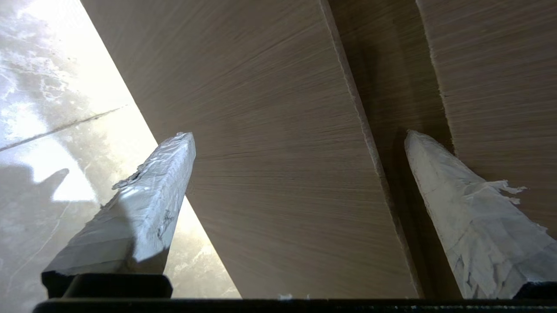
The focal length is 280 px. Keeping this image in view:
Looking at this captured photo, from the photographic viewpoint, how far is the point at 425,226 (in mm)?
127

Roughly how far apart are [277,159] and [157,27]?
12.8 cm

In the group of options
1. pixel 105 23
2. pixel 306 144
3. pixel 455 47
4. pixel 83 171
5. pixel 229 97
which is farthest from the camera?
pixel 83 171

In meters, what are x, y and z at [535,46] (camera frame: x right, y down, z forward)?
(0.070, -0.030, 0.075)

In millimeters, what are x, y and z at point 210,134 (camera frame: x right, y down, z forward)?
(-49, -17, 205)

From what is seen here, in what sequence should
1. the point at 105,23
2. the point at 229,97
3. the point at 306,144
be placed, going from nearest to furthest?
the point at 306,144 < the point at 229,97 < the point at 105,23

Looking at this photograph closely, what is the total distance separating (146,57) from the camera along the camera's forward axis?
225 mm

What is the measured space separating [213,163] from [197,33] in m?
0.10

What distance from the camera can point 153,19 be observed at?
0.19 meters

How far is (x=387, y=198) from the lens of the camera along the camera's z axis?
0.402 feet

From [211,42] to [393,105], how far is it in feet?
0.34

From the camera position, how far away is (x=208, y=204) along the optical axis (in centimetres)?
27.3

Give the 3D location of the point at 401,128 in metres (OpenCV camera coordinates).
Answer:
(0.054, -0.013, 0.122)

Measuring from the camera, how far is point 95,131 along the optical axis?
0.46 meters

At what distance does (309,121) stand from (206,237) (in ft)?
1.61

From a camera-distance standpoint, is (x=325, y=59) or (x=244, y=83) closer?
(x=325, y=59)

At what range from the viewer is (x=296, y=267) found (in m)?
0.20

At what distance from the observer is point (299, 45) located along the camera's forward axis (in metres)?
0.12

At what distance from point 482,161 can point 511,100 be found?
0.076 ft

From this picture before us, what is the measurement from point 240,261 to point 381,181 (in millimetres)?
201

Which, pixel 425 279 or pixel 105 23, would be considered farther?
pixel 105 23

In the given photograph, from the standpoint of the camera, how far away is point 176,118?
9.13 inches

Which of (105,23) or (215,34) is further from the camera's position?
(105,23)
